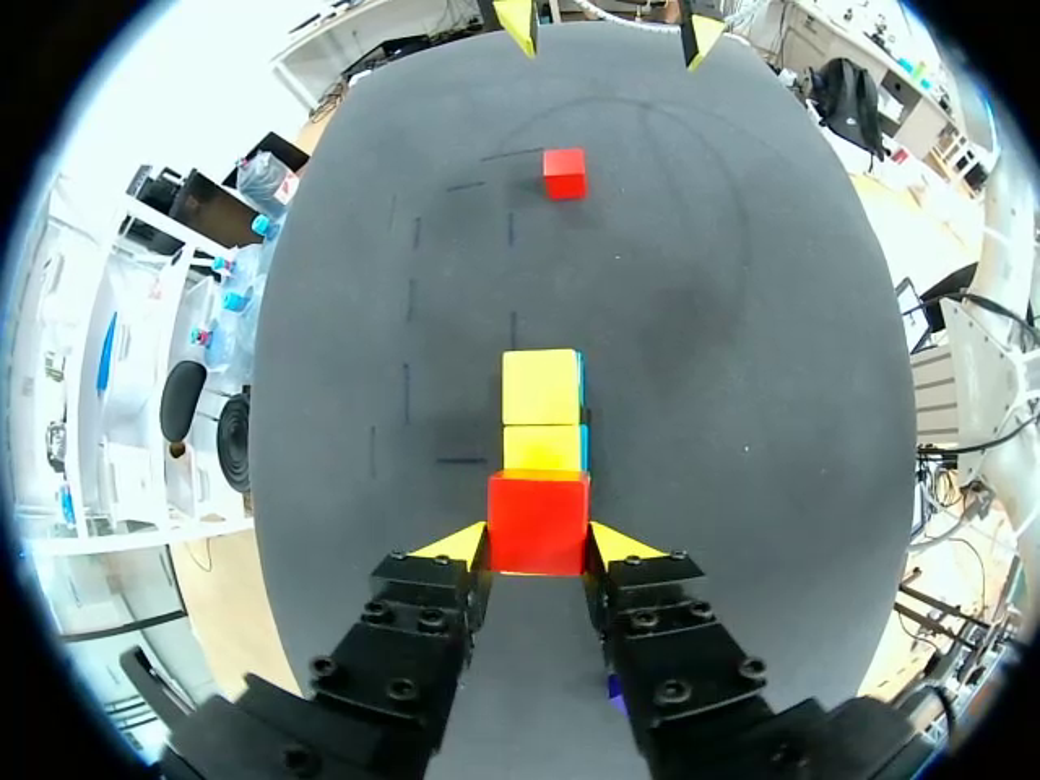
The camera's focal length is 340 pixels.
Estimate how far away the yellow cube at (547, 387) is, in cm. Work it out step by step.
Real size: about 3.2 cm
Edge pixels: (502, 387), (580, 387)
Size in the image = 580 - 502 = 78 px
Depth = focal length * real size / size in the image = 340 * 3.2 / 78 = 13.9 cm
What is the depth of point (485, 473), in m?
0.229
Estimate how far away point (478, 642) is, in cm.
21.4
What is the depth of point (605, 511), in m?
0.213
